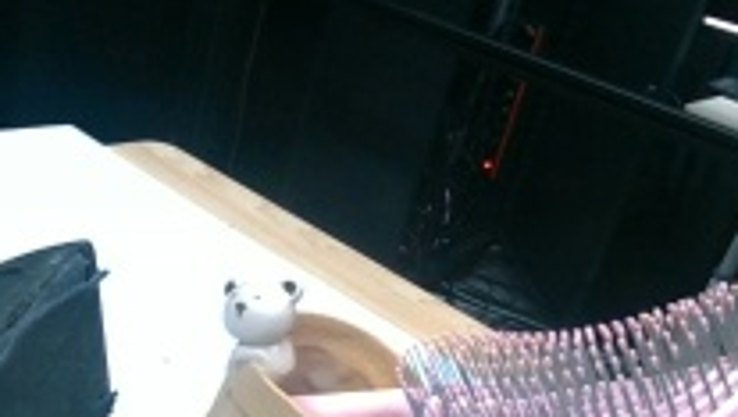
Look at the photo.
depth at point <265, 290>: 0.289 m
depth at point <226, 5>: 1.457 m
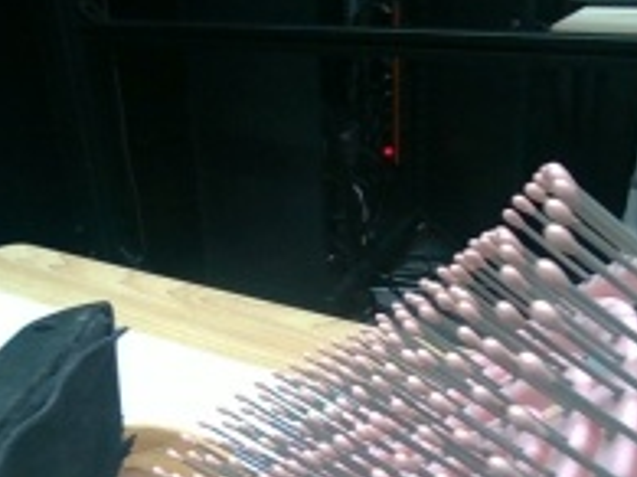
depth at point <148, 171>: 1.500 m
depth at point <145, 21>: 1.289 m
